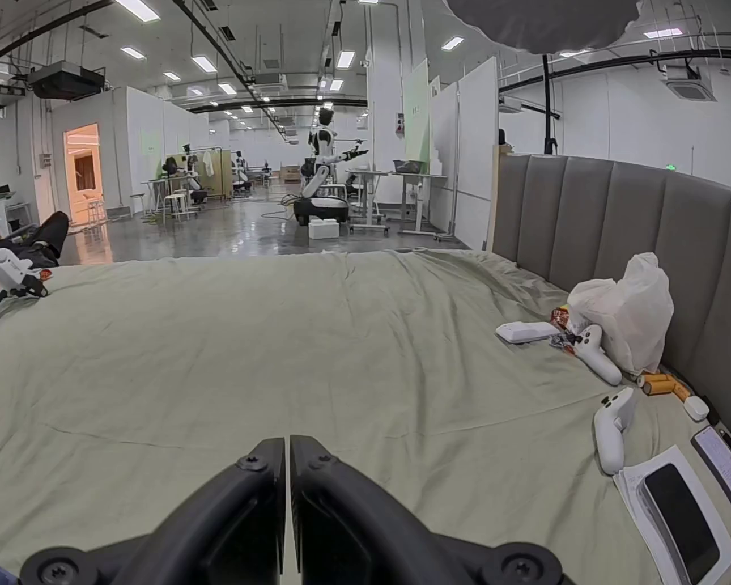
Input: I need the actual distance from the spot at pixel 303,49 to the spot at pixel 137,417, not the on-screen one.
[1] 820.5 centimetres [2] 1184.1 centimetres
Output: 1
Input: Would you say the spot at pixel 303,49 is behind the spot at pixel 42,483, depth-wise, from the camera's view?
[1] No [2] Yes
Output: 2
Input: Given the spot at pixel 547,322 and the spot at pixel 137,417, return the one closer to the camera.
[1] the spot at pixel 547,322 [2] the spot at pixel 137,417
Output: 2
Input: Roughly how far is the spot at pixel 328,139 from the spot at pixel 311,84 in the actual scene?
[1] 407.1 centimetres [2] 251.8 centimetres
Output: 1
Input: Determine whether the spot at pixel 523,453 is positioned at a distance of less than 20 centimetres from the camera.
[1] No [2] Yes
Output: 1
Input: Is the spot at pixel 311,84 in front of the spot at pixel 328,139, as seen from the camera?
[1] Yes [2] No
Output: 2
